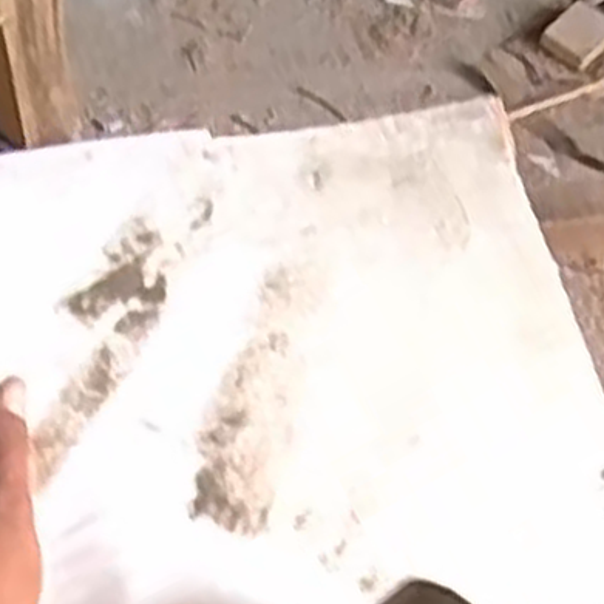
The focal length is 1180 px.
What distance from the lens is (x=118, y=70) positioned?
37.17 inches

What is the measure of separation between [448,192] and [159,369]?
164 millimetres

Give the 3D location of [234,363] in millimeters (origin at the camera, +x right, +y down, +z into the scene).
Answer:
(-30, 27, 520)

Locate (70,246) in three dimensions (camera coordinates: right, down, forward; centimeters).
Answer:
(-10.8, -2.6, 54.9)

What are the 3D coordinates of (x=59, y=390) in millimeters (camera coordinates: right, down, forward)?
(-105, 38, 509)

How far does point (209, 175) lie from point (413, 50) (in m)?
0.446

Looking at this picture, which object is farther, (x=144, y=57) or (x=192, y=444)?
(x=144, y=57)

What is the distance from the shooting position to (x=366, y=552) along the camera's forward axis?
481mm

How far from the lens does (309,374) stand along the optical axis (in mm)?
520

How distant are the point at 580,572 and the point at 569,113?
54.1 cm

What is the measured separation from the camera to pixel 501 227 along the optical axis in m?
0.552

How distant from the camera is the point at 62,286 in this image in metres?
0.538

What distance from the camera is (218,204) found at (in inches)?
22.23

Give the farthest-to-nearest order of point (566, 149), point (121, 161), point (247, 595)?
point (566, 149) > point (121, 161) > point (247, 595)

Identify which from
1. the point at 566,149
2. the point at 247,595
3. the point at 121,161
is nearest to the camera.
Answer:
the point at 247,595

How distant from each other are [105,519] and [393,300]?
0.162m

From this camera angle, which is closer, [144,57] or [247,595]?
[247,595]

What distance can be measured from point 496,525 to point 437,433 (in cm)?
4.7

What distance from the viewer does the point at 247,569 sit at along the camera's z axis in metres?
0.475

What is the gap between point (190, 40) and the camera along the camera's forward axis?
0.964 metres

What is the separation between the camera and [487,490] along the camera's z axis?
1.633 ft

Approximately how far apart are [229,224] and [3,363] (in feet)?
0.403

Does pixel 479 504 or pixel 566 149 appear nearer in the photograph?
pixel 479 504
